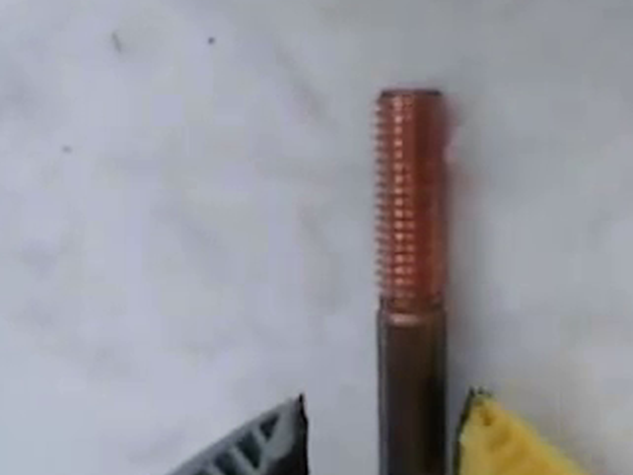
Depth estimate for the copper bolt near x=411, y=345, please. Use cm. 12.3
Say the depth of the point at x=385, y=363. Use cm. 12.5
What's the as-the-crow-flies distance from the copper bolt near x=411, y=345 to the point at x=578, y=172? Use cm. 3.3
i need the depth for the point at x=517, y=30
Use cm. 11.2
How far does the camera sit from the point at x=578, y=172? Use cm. 11.2
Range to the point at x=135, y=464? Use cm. 17.0
